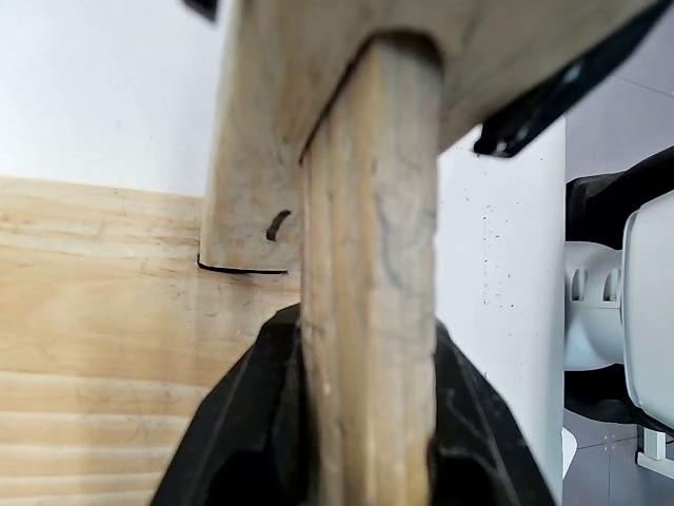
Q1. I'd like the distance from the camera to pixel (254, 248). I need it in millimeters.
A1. 115

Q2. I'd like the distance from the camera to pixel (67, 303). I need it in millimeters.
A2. 131

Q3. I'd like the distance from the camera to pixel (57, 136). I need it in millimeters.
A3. 133

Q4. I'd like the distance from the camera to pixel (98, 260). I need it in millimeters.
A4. 136

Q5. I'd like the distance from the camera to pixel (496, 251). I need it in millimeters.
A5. 213

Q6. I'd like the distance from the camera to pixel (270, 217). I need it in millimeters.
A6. 88

